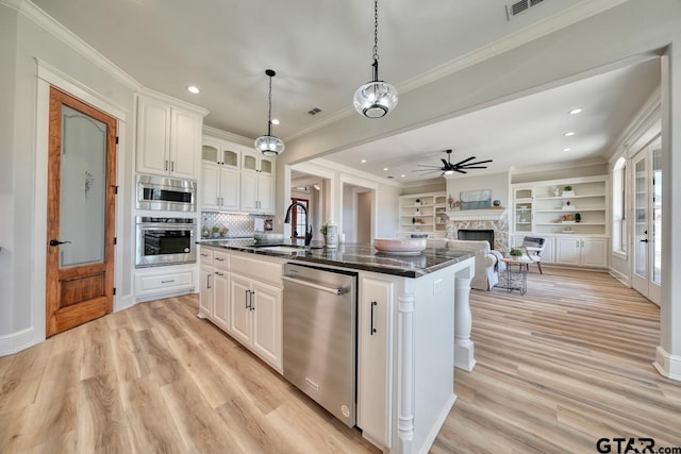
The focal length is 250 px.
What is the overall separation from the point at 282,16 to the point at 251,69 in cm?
90

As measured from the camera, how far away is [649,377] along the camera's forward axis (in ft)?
5.96

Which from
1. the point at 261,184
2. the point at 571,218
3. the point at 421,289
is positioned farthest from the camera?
the point at 571,218

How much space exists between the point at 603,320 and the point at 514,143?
366 centimetres

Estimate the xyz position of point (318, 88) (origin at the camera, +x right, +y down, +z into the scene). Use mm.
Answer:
(-291, -1845, 3291)

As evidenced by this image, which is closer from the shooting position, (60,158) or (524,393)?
(524,393)

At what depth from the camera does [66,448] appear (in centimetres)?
119

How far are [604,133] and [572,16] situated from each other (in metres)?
4.02

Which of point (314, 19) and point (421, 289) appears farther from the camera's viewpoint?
point (314, 19)

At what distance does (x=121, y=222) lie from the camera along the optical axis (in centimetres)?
316

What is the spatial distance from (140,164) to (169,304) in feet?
6.42

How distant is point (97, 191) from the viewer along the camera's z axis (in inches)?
113

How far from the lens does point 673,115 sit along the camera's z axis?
180 centimetres

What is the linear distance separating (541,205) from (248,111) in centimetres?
804

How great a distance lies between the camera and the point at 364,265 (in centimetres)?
120

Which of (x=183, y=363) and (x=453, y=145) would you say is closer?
(x=183, y=363)

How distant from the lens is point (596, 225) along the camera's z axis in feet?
21.6

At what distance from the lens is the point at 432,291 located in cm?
126

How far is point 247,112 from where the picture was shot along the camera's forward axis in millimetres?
3955

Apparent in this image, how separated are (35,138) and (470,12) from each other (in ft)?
13.2

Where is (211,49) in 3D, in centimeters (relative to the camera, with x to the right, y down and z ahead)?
(-136, -187, 260)

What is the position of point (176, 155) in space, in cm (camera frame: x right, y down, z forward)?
(-246, -107, 369)

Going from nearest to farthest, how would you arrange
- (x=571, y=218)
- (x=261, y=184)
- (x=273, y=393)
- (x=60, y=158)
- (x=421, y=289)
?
(x=421, y=289)
(x=273, y=393)
(x=60, y=158)
(x=261, y=184)
(x=571, y=218)
